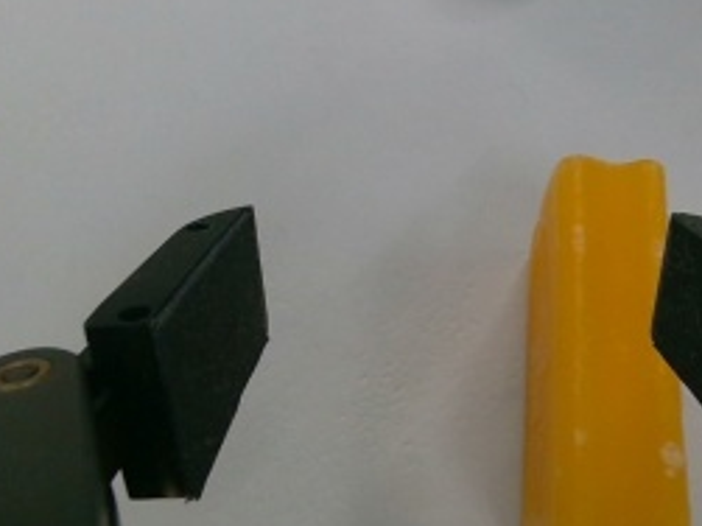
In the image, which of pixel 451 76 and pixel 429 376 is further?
pixel 451 76

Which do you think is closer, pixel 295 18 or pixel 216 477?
pixel 216 477

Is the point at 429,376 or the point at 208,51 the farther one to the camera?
the point at 208,51

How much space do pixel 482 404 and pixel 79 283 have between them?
155mm

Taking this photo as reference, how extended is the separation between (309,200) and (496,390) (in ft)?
0.34

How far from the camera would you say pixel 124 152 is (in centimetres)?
26.0

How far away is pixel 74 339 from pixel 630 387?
189 millimetres

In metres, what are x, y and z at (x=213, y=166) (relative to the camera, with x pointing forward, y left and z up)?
(0.252, 0.054, 0.039)

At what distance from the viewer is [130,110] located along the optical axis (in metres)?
0.27

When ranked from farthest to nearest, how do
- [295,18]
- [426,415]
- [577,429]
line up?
[295,18]
[426,415]
[577,429]

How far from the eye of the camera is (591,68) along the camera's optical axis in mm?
252

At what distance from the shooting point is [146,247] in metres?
0.24

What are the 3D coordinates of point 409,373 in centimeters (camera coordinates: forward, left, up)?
(21.0, -2.1, -3.8)

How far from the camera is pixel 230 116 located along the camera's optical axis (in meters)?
0.26

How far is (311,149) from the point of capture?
0.821 ft

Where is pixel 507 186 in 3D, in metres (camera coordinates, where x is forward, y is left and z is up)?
(0.234, -0.062, 0.030)

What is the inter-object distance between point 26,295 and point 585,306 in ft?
0.66

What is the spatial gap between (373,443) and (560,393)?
0.267 feet

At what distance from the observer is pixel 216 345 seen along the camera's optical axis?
9.2 centimetres

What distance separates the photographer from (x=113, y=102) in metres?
0.27

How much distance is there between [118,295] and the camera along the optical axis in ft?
0.27

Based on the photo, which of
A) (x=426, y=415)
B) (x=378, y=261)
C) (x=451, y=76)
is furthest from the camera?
(x=451, y=76)
